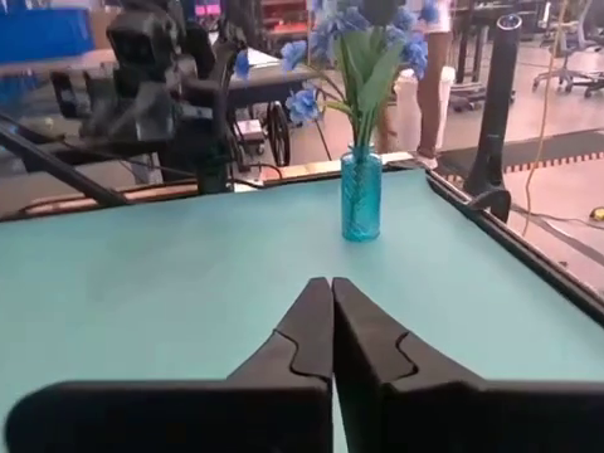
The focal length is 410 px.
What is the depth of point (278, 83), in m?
1.020
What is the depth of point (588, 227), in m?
2.210
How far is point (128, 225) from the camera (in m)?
0.641
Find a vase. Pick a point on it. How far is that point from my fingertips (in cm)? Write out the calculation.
Where the fingertips would meet: at (331, 297), depth ≈ 10.9 cm
Vase: at (360, 162), depth ≈ 51.5 cm
Forward = object depth − fingertip depth = 51.5 − 10.9 = 40.6 cm
Right of the fingertips ≈ 7.6 cm
Down from the fingertips ≈ -10.1 cm
Straight-line distance = √(forward² + right² + down²) = √(40.6² + 7.6² + (-10.1)²) = 42.5 cm
